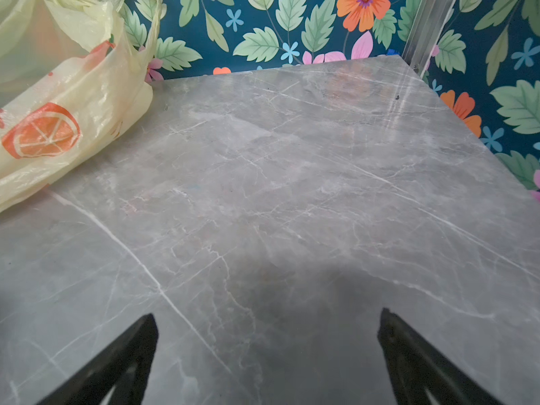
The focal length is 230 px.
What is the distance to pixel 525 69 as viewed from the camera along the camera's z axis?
0.828 feet

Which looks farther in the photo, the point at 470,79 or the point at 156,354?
the point at 470,79

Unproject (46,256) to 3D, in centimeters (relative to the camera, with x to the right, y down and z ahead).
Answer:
(-19.5, 4.4, 19.7)

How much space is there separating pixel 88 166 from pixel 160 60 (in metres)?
0.231

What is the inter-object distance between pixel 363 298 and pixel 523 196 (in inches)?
7.03

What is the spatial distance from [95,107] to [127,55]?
2.46 inches

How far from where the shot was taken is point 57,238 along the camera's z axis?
20.6cm

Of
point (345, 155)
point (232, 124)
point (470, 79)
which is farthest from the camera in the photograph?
point (470, 79)

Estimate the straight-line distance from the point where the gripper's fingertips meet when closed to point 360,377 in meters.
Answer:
0.086

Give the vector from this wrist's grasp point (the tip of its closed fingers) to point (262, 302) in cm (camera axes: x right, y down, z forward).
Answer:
(-0.3, 2.0, 7.0)

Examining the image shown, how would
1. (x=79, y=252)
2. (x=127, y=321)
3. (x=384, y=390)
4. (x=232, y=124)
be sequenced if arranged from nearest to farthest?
(x=384, y=390), (x=127, y=321), (x=79, y=252), (x=232, y=124)

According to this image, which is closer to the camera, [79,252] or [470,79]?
[79,252]

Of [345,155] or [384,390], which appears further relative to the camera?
[345,155]

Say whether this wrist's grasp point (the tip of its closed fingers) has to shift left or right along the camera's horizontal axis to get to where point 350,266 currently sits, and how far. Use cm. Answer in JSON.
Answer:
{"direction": "right", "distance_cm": 6.4}

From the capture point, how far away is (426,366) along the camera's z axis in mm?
74

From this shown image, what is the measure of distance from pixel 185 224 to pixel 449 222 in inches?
9.02

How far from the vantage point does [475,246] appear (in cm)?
18.1

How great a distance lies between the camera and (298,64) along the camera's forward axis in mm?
406

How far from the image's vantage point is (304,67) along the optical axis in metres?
0.367

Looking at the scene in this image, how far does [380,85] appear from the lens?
323 millimetres

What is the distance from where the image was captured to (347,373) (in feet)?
0.460

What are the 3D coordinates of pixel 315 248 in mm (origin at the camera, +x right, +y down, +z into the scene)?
(37, 35, 188)

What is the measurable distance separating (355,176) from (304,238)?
8.6cm

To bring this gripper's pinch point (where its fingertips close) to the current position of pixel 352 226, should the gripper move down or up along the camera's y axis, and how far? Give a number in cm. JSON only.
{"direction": "up", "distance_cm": 2.8}

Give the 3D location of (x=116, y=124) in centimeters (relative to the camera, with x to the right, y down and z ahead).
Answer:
(-16.5, -7.9, 23.9)

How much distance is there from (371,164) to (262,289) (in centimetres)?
16.2

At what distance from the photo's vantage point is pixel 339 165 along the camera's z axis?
23.9 centimetres
